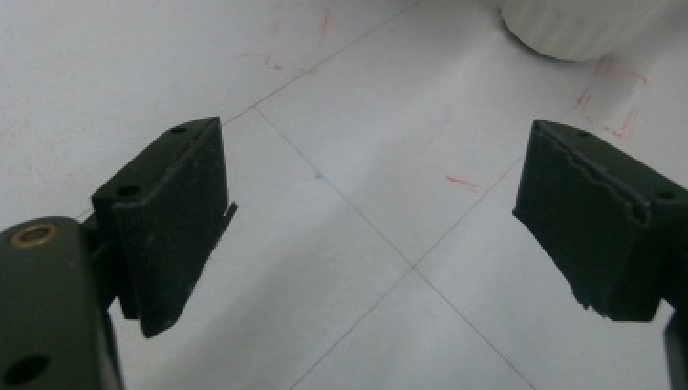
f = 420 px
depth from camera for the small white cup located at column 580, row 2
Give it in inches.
about 6.7 in
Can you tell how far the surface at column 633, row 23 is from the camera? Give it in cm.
about 17.8 cm
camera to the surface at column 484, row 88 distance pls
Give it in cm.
about 19.1 cm
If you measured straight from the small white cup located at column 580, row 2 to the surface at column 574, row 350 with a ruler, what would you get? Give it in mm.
about 139 mm
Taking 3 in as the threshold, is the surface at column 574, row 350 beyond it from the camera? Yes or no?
yes
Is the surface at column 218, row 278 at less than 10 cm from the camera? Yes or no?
no
